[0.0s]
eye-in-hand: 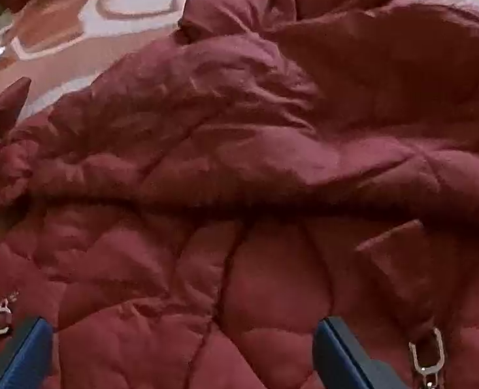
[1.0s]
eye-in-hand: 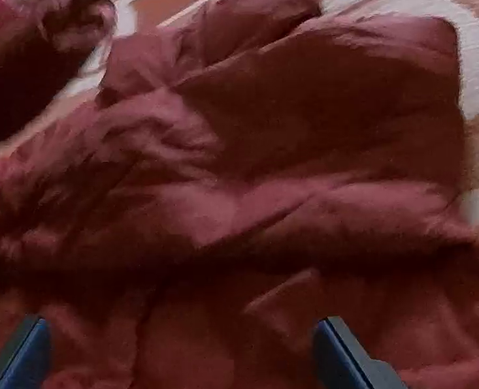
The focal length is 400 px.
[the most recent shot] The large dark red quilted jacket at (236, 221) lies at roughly 223 mm from the camera.
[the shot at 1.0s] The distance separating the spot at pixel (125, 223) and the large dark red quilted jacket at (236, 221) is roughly 78 mm.
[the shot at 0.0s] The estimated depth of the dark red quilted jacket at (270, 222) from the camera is 242 mm.
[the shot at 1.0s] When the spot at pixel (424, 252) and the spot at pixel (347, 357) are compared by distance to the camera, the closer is the spot at pixel (347, 357).
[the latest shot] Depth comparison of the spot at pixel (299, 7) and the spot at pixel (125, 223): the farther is the spot at pixel (299, 7).
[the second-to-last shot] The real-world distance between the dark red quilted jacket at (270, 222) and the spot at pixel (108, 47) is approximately 454 mm.
